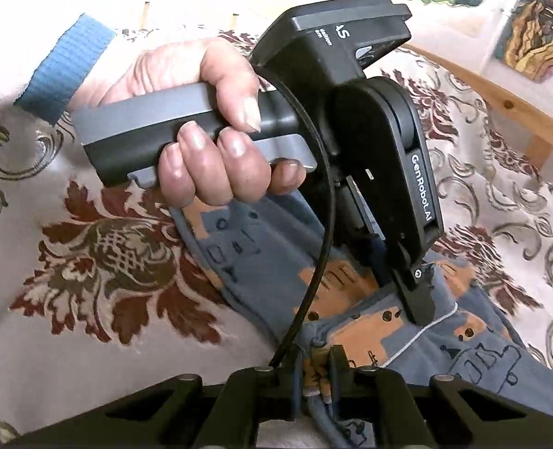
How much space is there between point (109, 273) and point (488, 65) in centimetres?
83.7

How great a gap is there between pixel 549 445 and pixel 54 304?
0.687 ft

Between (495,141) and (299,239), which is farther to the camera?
(495,141)

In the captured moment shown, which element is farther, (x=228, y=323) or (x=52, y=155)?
(x=52, y=155)

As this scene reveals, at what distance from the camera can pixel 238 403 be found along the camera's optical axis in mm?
71

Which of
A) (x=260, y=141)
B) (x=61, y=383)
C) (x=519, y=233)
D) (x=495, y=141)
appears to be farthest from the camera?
(x=495, y=141)

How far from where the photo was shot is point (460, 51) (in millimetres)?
670

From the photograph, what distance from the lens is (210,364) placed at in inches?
6.40

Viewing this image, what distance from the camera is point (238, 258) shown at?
225 millimetres

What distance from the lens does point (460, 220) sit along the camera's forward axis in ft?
1.307

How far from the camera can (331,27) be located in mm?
149

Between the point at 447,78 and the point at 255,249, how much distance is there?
56.1cm

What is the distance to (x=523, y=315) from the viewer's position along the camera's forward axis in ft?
0.845

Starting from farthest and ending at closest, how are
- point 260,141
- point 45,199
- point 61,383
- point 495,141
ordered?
point 495,141
point 45,199
point 260,141
point 61,383

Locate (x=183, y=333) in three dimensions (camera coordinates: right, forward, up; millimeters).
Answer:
(-50, 172, -55)

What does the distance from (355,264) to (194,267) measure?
115mm

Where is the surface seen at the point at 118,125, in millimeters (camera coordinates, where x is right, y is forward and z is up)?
(-74, 148, 48)

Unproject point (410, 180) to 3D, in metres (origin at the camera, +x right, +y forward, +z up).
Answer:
(0.058, 0.146, 0.021)

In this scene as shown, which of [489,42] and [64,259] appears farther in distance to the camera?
[489,42]

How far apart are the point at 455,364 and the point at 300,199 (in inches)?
7.12

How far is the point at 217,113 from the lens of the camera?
162mm

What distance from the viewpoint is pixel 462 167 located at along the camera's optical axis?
1.372 ft

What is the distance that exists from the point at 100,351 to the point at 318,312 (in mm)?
127
